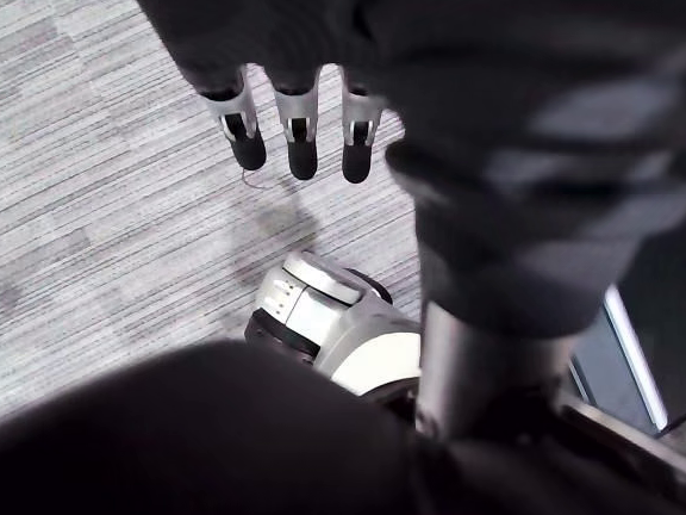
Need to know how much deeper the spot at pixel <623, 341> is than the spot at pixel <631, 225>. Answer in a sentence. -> The depth gap between the spot at pixel <631, 225> and the farther spot at pixel <623, 341> is 473mm.
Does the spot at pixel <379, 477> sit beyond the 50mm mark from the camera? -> Yes.
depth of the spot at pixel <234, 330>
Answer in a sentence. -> Measured from the camera, the spot at pixel <234, 330> is 579mm away.
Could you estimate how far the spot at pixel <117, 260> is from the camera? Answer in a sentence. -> Along the camera's viewing axis, the spot at pixel <117, 260> is 556mm out.
